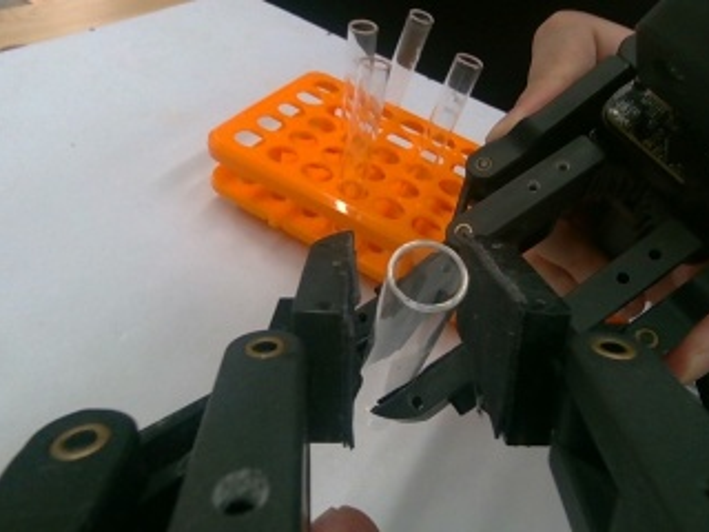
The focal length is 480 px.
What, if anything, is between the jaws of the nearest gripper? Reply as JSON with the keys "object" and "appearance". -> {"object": "tube", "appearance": "clear, with a round open top"}
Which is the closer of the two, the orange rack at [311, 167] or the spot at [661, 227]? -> spot at [661, 227]
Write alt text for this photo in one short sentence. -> Black gripper jaws around a clear tube, with an orange rack of tubes behind on a white surface.
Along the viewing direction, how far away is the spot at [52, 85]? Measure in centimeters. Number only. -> 34.6
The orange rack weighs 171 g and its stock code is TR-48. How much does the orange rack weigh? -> 171 g
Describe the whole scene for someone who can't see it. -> A black gripper reaches in from the bottom of the view, with a clear open-topped tube between its jaws. Behind it, an orange rack with rows of holes stands on a white surface and holds several clear tubes. On the right, a hand is next to another black mechanical device.
